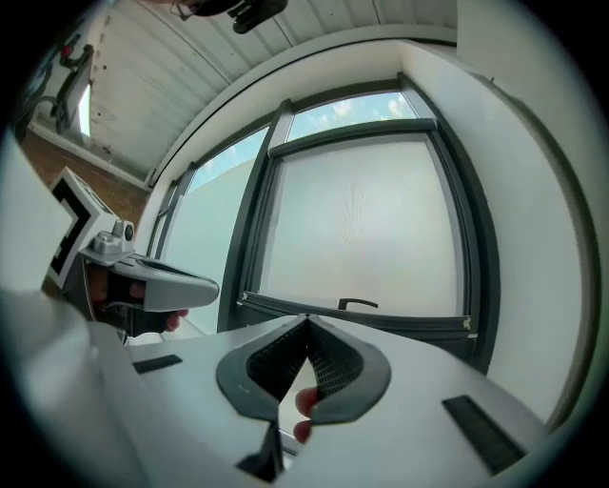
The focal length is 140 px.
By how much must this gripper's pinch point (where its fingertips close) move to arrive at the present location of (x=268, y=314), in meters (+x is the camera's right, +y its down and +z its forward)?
(-0.136, 0.204, 0.390)

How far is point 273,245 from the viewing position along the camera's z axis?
2.138ft

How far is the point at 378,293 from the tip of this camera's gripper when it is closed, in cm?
41.9

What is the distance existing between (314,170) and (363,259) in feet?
1.636

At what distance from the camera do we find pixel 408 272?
0.411 m

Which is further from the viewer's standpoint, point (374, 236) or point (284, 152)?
point (284, 152)

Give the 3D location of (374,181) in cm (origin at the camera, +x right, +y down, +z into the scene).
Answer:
(27.8, -26.3, 53.6)

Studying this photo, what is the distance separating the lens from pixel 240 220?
0.626 meters

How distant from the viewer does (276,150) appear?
68.6cm

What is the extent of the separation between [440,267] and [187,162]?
281.8 cm

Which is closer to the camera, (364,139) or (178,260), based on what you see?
(364,139)

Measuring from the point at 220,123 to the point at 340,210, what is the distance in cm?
160.1

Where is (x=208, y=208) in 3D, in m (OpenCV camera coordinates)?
(-0.797, -0.299, 1.015)

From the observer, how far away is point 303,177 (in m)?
0.693

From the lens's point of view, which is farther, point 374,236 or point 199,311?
point 199,311

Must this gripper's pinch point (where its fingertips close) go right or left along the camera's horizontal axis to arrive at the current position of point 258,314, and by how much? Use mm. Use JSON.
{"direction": "left", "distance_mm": 185}

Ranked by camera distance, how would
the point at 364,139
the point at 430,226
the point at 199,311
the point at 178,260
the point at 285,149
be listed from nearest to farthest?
the point at 430,226 < the point at 364,139 < the point at 285,149 < the point at 199,311 < the point at 178,260

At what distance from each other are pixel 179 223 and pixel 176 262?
0.485 meters

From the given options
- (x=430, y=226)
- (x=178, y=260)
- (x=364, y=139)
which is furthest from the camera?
(x=178, y=260)

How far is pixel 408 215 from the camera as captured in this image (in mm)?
451

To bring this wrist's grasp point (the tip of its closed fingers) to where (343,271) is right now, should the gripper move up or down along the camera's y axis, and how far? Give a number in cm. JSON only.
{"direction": "down", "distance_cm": 4.0}

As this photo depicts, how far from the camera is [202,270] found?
0.852 metres

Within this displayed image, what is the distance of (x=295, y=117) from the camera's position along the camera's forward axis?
3.141 ft

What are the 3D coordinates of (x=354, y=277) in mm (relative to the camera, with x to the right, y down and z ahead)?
(163, 113, 478)

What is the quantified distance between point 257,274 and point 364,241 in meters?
0.469

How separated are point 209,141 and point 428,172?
6.773 feet

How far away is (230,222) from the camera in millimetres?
815
